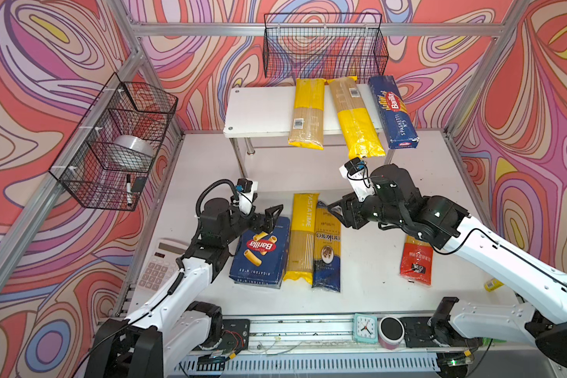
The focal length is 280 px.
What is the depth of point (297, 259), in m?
0.855
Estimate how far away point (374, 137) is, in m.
0.705
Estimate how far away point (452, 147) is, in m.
1.250
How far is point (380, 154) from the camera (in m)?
0.686
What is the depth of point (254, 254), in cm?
82.3
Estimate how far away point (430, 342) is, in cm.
73.5
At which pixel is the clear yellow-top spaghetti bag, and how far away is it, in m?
(307, 131), 0.724 m
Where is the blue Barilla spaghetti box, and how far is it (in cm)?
(401, 134), 69.0 cm
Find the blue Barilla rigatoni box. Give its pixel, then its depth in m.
(259, 260), 0.812 m
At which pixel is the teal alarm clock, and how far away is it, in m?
(365, 325), 0.748 m
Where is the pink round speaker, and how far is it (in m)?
(391, 330), 0.709 m
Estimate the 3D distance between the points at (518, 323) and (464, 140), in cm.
84.3
